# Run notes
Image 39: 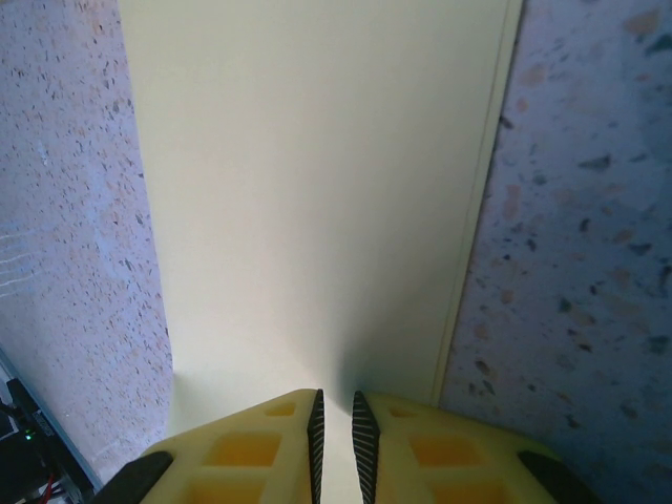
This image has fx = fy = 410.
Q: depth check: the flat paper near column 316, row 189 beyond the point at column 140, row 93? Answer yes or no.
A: no
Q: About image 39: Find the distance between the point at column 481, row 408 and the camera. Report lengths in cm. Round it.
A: 7
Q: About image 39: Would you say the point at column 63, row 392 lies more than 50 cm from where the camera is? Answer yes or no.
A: no
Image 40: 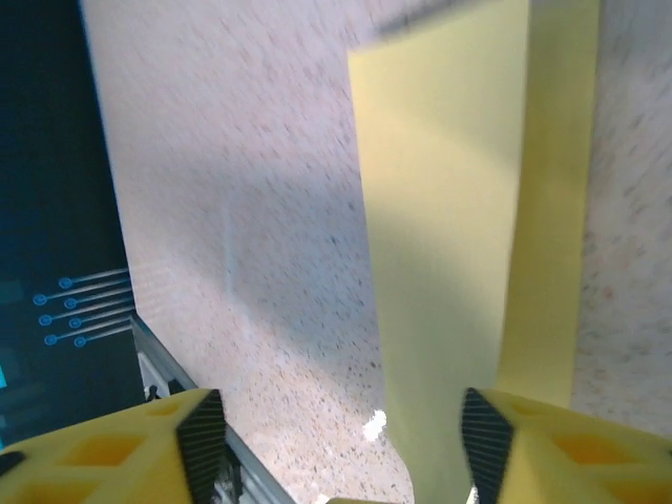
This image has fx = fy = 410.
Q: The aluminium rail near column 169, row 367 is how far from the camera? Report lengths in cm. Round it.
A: 61
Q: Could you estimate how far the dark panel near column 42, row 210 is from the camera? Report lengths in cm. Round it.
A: 63
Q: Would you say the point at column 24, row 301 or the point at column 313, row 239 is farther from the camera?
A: point at column 24, row 301
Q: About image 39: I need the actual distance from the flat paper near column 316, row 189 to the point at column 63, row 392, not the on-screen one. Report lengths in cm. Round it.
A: 34
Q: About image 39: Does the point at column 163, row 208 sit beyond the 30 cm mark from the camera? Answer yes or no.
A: no
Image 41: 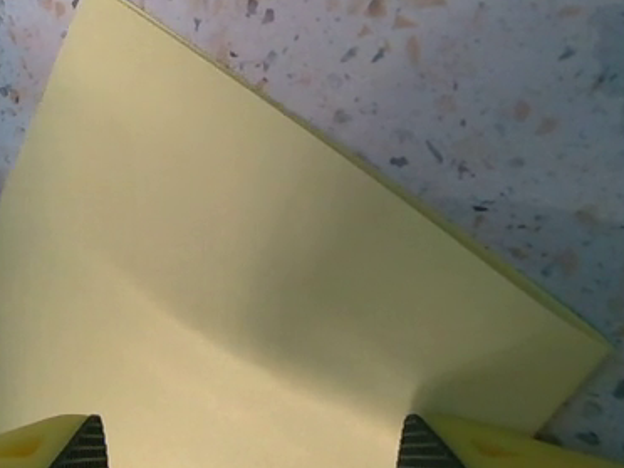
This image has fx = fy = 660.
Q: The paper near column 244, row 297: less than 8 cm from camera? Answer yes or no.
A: no
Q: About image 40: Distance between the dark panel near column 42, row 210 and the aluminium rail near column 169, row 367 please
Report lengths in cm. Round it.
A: 32
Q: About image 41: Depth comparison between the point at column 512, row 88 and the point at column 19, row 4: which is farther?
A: point at column 19, row 4
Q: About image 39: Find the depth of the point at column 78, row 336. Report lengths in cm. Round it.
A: 24
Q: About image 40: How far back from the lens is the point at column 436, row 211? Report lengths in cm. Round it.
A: 18
